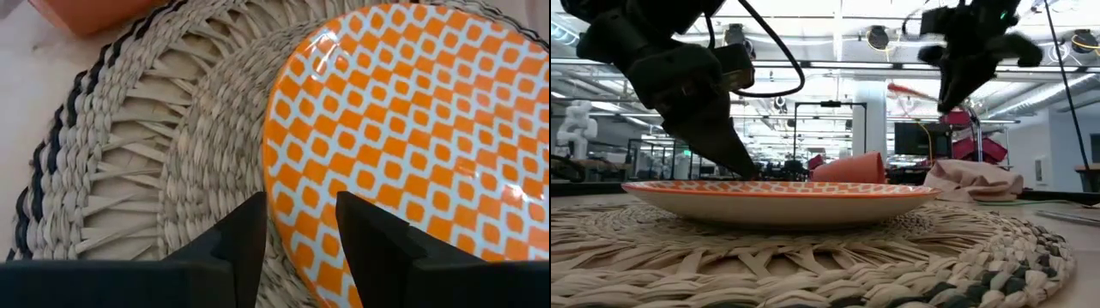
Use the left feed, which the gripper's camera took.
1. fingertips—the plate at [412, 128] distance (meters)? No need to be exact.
0.09
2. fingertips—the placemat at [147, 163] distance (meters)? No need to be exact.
0.09
